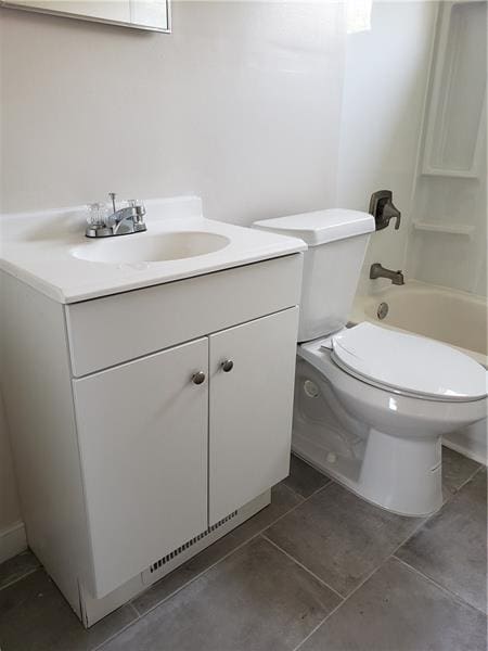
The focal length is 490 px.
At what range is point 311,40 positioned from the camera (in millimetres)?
1542

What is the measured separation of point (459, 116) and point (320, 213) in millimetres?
973

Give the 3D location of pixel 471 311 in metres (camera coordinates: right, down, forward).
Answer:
(1.01, -0.06, 2.17)

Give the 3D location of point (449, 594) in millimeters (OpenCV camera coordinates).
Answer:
(525, 686, 1240)

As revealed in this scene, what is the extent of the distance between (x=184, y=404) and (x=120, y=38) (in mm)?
871

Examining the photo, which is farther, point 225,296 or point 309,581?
point 309,581

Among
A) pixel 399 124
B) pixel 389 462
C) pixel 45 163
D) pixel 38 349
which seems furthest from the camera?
pixel 399 124

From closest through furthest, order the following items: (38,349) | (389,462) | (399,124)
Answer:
(38,349), (389,462), (399,124)

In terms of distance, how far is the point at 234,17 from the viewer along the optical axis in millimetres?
1343

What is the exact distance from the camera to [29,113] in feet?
3.48

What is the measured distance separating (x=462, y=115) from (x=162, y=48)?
4.66 ft

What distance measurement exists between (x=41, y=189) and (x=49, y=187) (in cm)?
2

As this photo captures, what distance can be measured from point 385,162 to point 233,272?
4.23ft

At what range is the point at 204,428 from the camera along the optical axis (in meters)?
1.11

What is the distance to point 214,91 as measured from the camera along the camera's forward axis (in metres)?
1.36

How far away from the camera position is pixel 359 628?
1.15 meters

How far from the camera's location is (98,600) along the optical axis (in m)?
1.13

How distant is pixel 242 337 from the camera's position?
111cm

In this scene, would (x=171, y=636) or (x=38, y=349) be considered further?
(x=171, y=636)

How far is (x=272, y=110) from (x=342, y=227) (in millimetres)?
444

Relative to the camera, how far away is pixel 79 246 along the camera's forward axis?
1.09m

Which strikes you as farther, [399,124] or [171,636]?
[399,124]

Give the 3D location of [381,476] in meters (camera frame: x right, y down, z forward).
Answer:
(0.43, 0.47, 1.51)
